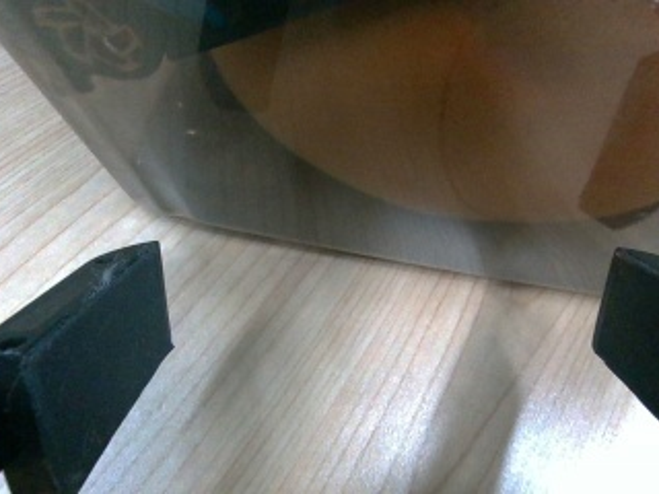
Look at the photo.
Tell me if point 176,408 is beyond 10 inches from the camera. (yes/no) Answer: No.
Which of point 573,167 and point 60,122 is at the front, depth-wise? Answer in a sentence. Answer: Point 573,167 is closer to the camera.
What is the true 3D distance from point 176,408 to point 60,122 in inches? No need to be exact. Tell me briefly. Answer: approx 4 inches
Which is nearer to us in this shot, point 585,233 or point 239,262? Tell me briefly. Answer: Closer: point 585,233
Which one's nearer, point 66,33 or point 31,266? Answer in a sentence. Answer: Point 66,33 is closer to the camera.
